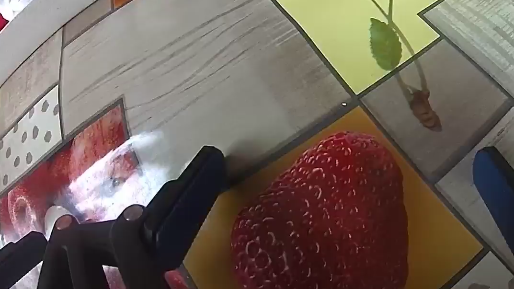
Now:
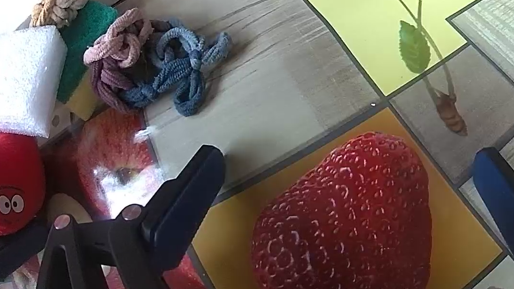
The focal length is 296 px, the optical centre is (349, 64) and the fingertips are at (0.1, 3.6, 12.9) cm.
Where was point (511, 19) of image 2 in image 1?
[485, 10]
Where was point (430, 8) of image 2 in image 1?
[401, 4]
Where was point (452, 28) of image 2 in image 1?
[424, 23]
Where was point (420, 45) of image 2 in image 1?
[391, 41]
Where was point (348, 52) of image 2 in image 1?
[318, 52]
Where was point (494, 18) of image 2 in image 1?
[468, 11]
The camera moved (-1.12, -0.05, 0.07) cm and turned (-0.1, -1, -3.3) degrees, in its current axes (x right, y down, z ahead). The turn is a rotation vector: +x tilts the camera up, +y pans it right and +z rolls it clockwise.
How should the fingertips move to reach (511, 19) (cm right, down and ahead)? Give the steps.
Same point in image 1: (485, 10)
Lens distortion: too large to triangulate
Depth ≈ 14.6 cm
Right of the camera ≈ 9.0 cm
Down from the camera ≈ -2.5 cm
From the fingertips = (right, down, depth) − fingertips = (9.0, -2.5, 14.6) − (0.1, 3.6, 12.9) = (8.9, -6.1, 1.7) cm
Would closing now pinch that exact spot? no
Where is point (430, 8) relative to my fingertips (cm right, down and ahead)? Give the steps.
Same point in image 1: (401, 4)
Lens distortion: too large to triangulate
Depth ≈ 15.2 cm
Right of the camera = (x − centre x) × depth ÷ focal length = (430 − 349) × 15.2 ÷ 296 = 4.2 cm
Down from the camera = (y − centre y) × depth ÷ focal length = (8 − 64) × 15.2 ÷ 296 = -2.9 cm
From the fingertips = (right, down, depth) − fingertips = (4.2, -2.9, 15.2) − (0.1, 3.6, 12.9) = (4.1, -6.5, 2.3) cm
Would closing now pinch that exact spot? no
